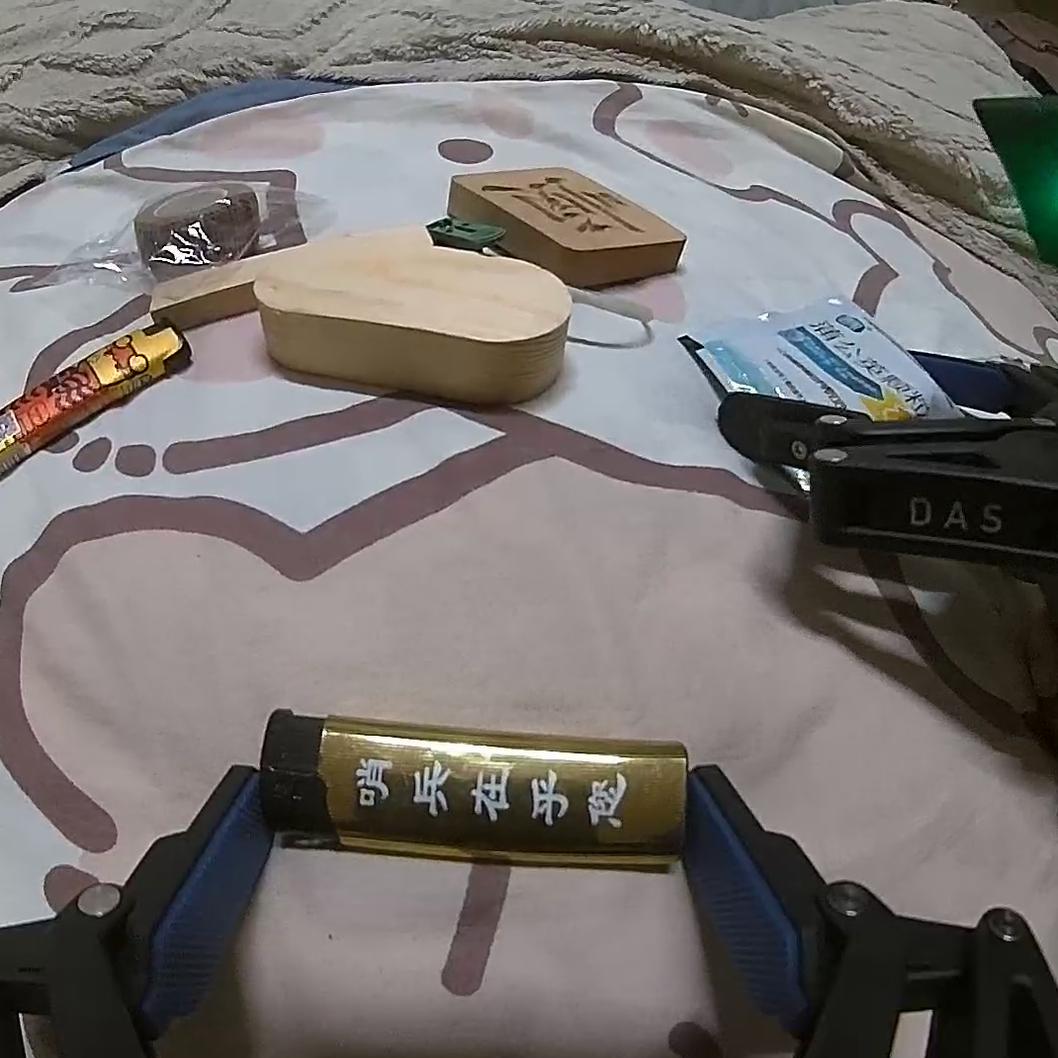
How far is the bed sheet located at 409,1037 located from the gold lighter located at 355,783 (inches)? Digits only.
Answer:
2
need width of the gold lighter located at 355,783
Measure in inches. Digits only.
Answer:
1
